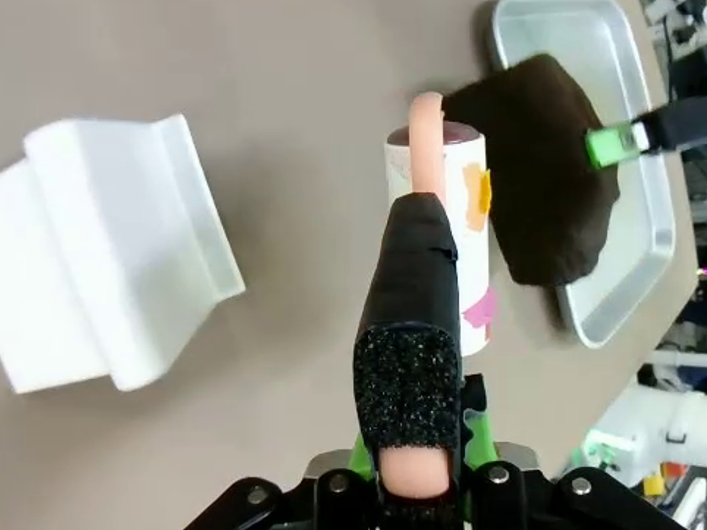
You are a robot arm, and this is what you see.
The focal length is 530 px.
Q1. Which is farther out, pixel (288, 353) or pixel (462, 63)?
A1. Pixel (462, 63).

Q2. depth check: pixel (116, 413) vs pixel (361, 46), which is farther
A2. Pixel (361, 46).

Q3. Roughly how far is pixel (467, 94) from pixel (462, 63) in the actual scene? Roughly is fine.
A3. 9 cm.

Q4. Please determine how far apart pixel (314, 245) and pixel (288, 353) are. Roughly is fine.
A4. 7 cm.

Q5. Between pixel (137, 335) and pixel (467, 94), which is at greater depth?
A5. Pixel (467, 94).

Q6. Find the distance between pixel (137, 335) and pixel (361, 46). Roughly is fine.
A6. 27 cm.

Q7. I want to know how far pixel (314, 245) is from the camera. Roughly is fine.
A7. 35 cm.

